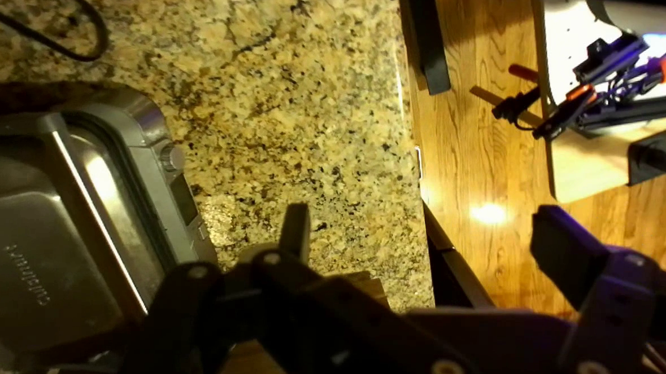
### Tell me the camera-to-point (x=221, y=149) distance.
Roughly 57.6 cm from the viewpoint.

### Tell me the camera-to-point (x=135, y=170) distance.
Roughly 48.8 cm from the viewpoint.

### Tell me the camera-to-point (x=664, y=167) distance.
Roughly 66.8 cm from the viewpoint.

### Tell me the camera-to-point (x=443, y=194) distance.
Roughly 179.2 cm from the viewpoint.

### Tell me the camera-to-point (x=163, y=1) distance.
Roughly 49.2 cm from the viewpoint.

